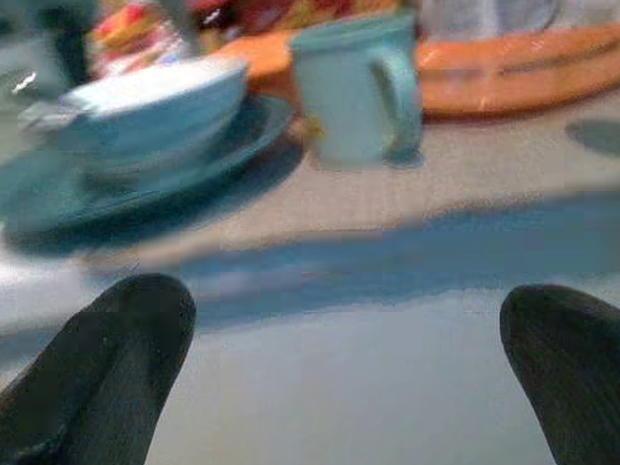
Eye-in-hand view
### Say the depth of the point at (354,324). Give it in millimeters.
Approximately 338 mm.

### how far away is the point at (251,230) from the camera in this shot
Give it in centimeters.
Approximately 28.5 cm.

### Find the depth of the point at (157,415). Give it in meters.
Approximately 0.088 m.

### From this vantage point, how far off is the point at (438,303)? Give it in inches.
Approximately 13.0 in.

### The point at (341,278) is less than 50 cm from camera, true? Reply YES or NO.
YES.

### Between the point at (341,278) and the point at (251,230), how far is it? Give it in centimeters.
Approximately 6.6 cm.

